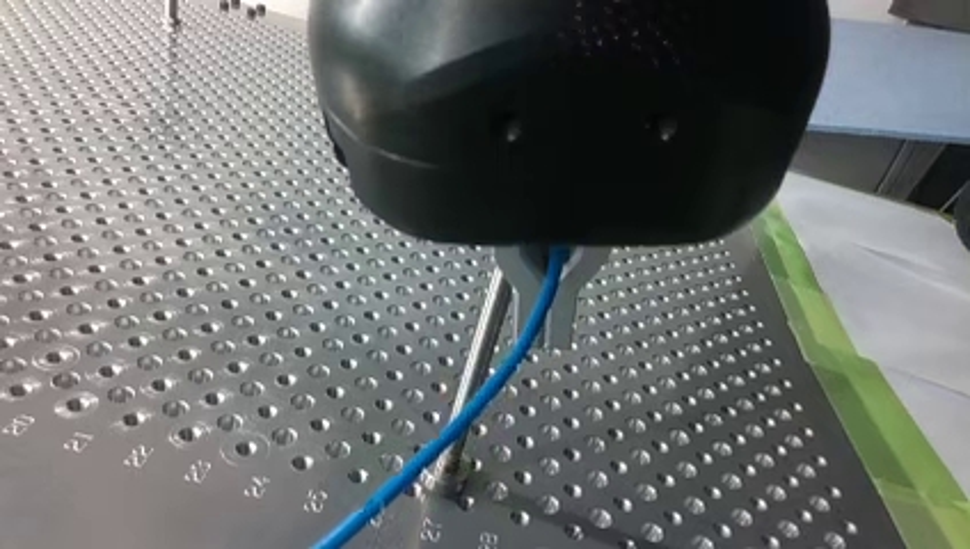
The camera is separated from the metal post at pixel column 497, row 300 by 21.5 centimetres.
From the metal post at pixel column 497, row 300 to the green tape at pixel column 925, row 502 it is 24.0 centimetres.
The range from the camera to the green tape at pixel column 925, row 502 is 31.8 centimetres.
